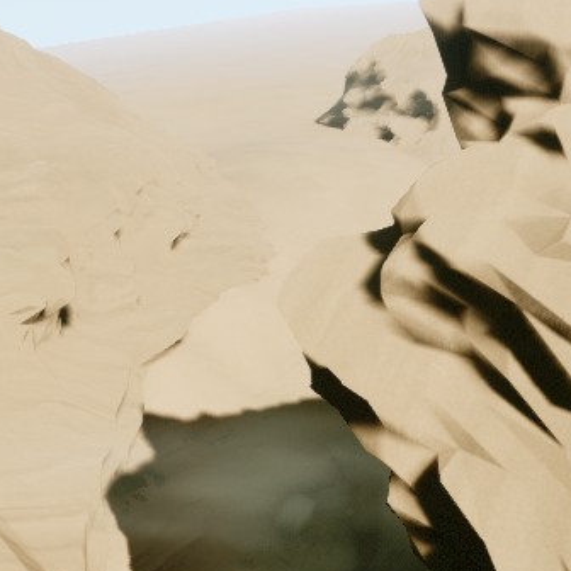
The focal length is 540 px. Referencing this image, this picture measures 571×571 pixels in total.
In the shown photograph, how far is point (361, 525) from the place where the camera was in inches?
854

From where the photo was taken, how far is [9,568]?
11.3m

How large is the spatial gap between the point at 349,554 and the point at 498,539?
1808cm

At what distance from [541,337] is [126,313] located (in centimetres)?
2604

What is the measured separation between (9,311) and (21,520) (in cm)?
777

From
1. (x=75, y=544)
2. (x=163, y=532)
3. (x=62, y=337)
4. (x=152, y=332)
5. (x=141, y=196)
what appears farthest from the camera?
(x=141, y=196)

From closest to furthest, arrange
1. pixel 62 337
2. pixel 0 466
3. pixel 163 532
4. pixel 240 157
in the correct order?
pixel 0 466 < pixel 163 532 < pixel 62 337 < pixel 240 157

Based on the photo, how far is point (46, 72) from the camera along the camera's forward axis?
3822cm

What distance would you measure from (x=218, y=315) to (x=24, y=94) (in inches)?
712

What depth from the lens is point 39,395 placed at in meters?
18.3

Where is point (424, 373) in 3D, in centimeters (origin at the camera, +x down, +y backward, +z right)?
(91, -571, 146)

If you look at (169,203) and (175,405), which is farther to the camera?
(169,203)

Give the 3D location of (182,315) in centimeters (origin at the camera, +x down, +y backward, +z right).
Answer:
(165, -3131, -585)

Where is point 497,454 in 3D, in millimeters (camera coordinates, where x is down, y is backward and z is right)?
(1522, -4922, 1917)

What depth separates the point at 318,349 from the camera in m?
6.63

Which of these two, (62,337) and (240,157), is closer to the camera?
(62,337)

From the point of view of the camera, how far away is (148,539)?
20003 mm

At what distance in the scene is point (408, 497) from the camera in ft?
17.9

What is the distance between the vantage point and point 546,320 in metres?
4.80

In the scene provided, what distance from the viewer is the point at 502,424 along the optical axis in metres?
5.02

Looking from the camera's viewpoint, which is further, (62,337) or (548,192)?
(62,337)

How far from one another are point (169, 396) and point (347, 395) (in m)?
23.4

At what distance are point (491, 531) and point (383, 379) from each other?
183cm
